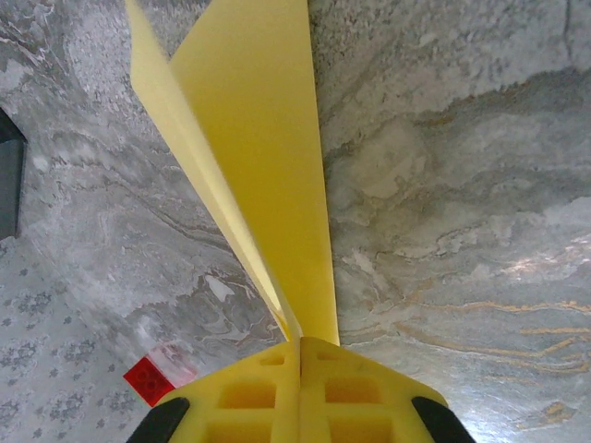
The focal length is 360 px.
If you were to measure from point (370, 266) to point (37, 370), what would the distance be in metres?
0.669

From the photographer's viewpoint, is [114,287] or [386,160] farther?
[114,287]

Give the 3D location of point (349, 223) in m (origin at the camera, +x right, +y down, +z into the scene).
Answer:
(0.016, 0.001, 0.112)

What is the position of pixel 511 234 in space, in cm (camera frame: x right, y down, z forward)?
(5.0, 0.3, 8.3)

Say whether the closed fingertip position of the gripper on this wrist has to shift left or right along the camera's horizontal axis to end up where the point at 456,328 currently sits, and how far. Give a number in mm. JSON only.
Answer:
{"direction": "right", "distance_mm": 48}

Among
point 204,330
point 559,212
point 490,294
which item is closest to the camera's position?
point 559,212

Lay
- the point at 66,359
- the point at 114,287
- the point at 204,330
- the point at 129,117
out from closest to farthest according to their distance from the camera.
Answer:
the point at 129,117, the point at 204,330, the point at 114,287, the point at 66,359

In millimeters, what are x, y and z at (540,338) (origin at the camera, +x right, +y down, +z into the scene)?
(64, 31, 94)

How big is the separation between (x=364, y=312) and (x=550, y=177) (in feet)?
0.257

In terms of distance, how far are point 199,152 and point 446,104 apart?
8.3 centimetres

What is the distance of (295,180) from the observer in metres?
0.109

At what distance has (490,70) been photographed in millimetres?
68

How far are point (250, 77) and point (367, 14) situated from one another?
3.6 centimetres

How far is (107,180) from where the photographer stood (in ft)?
0.675

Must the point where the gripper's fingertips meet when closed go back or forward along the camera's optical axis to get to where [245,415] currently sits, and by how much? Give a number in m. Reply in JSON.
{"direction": "back", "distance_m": 0.035}

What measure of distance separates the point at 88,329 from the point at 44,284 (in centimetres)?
10.8

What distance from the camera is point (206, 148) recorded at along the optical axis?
0.119m

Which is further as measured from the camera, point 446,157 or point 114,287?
point 114,287

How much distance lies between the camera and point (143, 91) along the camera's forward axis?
13.7 cm

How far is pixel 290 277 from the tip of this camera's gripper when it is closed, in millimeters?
39

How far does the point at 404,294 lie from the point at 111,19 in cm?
13.8

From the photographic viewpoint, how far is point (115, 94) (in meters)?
0.150

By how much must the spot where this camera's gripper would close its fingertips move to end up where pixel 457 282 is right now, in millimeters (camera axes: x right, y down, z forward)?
(44, -18, 7)

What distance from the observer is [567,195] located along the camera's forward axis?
0.072 meters

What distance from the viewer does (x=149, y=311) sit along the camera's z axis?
0.313 metres

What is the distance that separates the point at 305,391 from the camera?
6.5cm

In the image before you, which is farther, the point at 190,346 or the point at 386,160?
the point at 190,346
